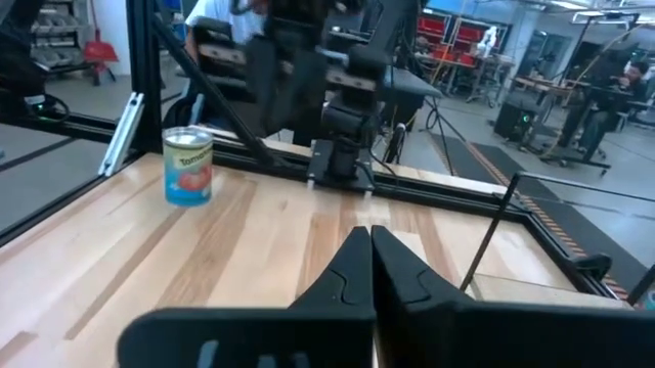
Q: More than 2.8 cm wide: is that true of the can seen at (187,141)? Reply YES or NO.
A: YES
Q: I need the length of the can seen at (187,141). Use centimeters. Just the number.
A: 11.6
